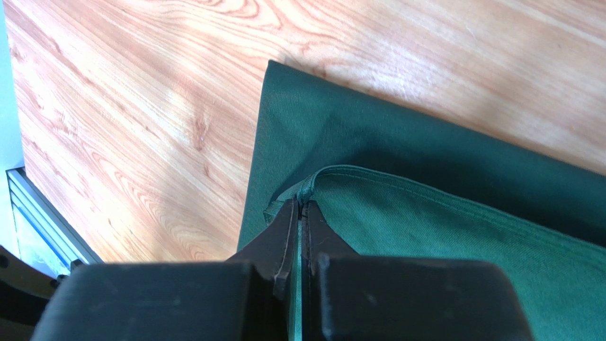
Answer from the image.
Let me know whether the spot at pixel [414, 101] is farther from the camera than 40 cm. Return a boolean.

false

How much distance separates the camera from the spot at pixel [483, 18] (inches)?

Depth: 4.9 in.

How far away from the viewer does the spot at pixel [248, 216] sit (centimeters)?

Estimated at 22.0 cm.

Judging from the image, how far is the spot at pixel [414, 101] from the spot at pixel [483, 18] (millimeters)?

Just about 42 mm.

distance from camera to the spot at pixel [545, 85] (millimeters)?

Maybe 120 mm.

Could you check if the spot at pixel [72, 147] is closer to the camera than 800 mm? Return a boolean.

true

